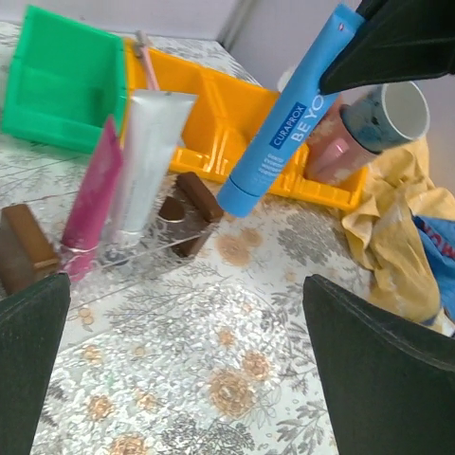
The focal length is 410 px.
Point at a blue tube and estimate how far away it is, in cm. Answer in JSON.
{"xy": [301, 106], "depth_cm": 25.6}
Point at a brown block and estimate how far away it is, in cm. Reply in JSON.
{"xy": [27, 261], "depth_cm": 27.7}
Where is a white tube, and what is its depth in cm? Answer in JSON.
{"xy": [159, 108], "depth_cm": 27.9}
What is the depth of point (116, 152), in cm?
25.2
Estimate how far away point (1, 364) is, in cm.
9.8
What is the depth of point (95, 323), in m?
0.347
